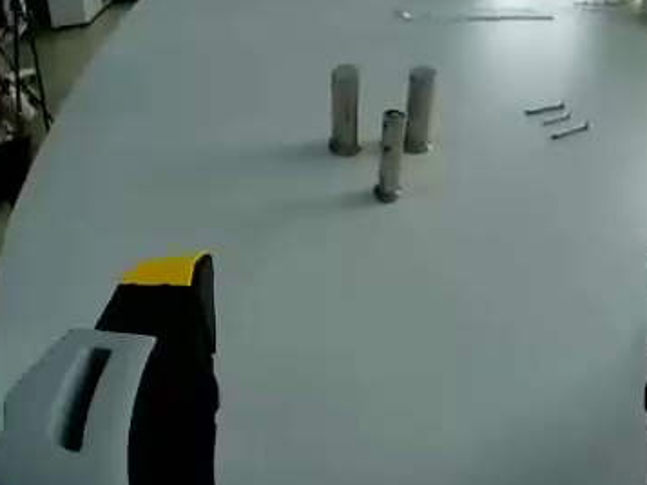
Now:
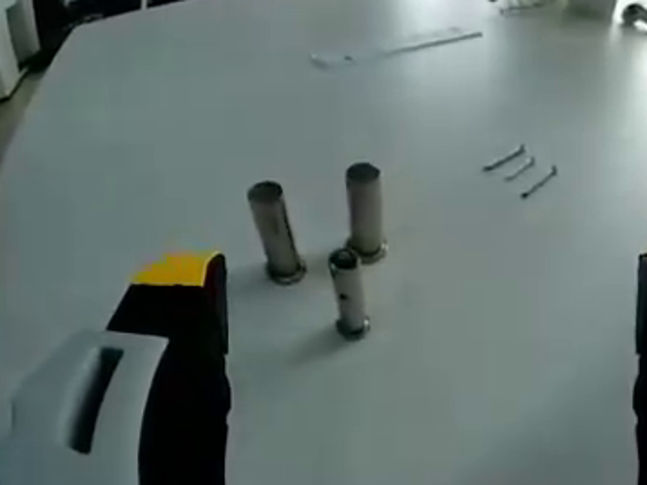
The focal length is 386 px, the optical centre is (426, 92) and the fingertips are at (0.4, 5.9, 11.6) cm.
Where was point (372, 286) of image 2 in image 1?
[409, 168]
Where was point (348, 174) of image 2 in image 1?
[411, 76]
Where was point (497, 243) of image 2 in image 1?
[522, 164]
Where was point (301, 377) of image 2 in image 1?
[336, 220]
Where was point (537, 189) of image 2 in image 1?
[567, 135]
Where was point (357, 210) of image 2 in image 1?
[413, 108]
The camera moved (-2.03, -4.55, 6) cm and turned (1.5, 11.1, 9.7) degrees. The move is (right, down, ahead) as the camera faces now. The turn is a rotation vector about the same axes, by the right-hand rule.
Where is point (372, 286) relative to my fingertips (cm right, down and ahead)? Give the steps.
Match in image 1: (409, 168)
Lens distortion: too large to triangulate
Depth by eye ≈ 20.5 cm
Right of the camera ≈ -3.2 cm
Down from the camera ≈ 11.5 cm
Offset = (right, down, depth) − fingertips = (-3.2, 11.5, 20.5) − (0.4, 5.9, 11.6) = (-3.6, 5.6, 8.9) cm
Would the fingertips close on that exact spot? no
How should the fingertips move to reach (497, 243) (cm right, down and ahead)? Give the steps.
Match in image 1: (522, 164)
Lens distortion: too large to triangulate
Depth by eye ≈ 24.4 cm
Right of the camera ≈ 4.8 cm
Down from the camera ≈ 10.2 cm
Offset = (right, down, depth) − fingertips = (4.8, 10.2, 24.4) − (0.4, 5.9, 11.6) = (4.4, 4.3, 12.8) cm
Would the fingertips close on that exact spot? no
